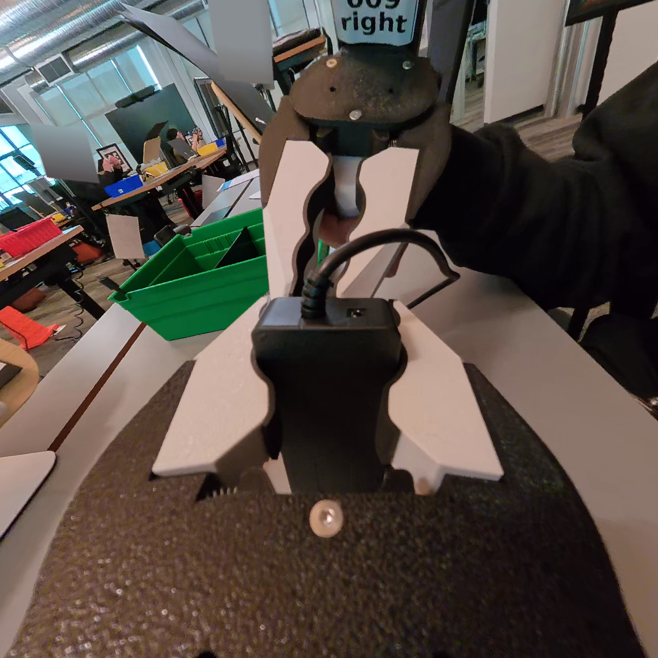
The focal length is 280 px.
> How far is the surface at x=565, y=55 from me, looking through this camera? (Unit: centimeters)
It's about 263.0 centimeters away.
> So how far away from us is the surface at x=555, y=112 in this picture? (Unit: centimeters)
Somewhere near 292.1 centimeters.
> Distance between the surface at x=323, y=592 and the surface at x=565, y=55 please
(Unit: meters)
My estimate is 4.336 meters.
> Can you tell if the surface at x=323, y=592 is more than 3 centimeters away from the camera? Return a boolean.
True
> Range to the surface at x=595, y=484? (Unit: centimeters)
It's 16.9 centimeters away.
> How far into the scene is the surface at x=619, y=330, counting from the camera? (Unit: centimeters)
29.7 centimeters, roughly.
